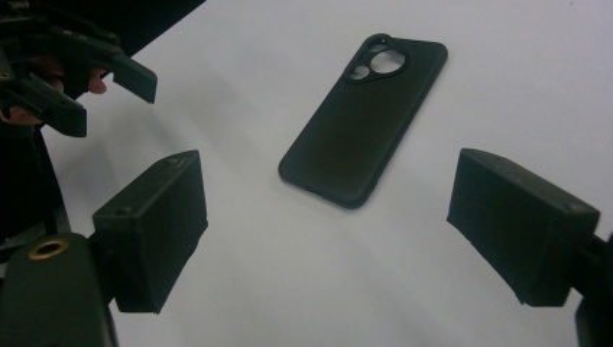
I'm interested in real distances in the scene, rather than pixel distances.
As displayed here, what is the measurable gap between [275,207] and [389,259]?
0.092 metres

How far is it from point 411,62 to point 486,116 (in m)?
0.075

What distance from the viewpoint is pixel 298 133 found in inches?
10.72

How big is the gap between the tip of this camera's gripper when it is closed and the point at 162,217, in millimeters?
58

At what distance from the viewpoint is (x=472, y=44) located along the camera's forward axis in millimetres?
263

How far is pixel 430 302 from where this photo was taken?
17.3 cm

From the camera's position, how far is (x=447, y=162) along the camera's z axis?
0.700 ft

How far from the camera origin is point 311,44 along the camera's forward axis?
33.5 centimetres

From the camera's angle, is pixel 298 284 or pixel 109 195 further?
pixel 109 195

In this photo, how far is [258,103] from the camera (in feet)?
1.025

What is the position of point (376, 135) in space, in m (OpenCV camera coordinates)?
(0.052, -0.028, 0.233)

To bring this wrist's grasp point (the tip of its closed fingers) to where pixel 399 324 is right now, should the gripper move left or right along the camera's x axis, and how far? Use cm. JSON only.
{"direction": "right", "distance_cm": 4.3}

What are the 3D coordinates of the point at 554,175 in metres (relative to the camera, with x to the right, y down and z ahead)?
(0.148, 0.001, 0.186)

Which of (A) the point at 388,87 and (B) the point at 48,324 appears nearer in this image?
(B) the point at 48,324

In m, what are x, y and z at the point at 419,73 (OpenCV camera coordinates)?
(0.091, -0.080, 0.251)

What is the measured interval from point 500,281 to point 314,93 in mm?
207

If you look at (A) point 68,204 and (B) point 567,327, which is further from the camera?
(A) point 68,204

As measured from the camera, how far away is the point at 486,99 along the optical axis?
0.230 m

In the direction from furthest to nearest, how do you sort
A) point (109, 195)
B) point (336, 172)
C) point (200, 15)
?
point (200, 15) → point (109, 195) → point (336, 172)

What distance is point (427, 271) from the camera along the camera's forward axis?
182 mm

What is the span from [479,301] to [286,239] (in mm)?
122

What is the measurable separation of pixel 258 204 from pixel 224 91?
0.512 ft

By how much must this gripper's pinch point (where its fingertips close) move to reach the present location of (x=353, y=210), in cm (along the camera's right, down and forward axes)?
(2.4, 1.9, 10.5)

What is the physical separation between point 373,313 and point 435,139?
127 mm

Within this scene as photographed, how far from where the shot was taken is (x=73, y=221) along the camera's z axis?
31.2 cm

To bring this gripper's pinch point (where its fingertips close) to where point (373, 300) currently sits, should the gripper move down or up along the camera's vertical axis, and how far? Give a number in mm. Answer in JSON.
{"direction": "down", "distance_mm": 68}

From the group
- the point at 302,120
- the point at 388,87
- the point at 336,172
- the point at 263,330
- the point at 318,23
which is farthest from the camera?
the point at 318,23
